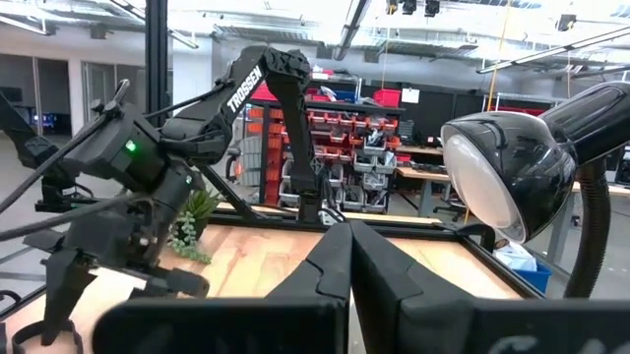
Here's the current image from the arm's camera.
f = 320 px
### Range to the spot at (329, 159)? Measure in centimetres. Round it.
Around 240cm.

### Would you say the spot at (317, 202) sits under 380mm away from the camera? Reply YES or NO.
NO

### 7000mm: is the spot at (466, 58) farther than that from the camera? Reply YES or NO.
NO

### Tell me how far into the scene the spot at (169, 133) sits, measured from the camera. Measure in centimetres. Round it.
Maybe 38cm.

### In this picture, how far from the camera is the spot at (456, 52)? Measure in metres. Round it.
4.79m, roughly.

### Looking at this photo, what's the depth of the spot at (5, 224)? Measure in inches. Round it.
About 103in from the camera.

